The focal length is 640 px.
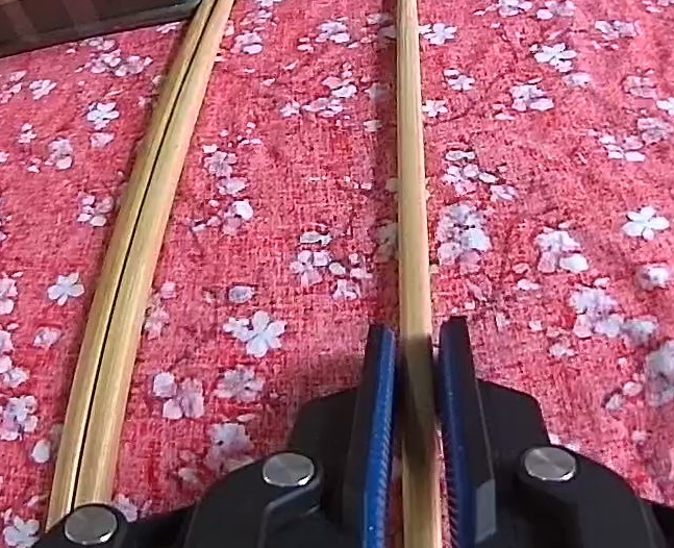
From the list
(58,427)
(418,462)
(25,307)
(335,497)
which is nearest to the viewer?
(335,497)

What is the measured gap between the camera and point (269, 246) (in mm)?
159

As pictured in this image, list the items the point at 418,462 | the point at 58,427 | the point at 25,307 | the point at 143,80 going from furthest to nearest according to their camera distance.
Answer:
1. the point at 143,80
2. the point at 25,307
3. the point at 58,427
4. the point at 418,462

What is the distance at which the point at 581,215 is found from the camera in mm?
146

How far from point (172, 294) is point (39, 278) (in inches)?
1.76

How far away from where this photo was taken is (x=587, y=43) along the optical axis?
7.08 inches

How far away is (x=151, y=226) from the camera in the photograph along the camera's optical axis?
0.163 m

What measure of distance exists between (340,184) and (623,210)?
0.236 feet

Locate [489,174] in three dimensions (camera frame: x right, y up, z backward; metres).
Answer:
(0.038, 0.025, -0.158)

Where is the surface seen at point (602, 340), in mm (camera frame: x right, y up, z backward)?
(56, -15, -128)

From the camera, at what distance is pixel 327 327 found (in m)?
0.144

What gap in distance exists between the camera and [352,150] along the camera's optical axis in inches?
6.75

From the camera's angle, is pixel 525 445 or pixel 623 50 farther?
pixel 623 50

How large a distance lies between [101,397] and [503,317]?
3.63 inches

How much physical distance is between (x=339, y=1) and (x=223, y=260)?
0.361ft

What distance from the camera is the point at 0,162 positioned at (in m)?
0.200

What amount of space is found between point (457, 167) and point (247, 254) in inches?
2.27

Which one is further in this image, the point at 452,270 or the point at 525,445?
the point at 452,270

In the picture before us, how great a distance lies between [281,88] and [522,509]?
151 millimetres

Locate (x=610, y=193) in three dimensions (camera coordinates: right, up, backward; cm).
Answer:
(6.7, 1.9, -14.7)

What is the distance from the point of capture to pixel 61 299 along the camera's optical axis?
0.531ft

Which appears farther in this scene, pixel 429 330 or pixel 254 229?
pixel 254 229

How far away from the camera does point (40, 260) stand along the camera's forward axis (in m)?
0.171
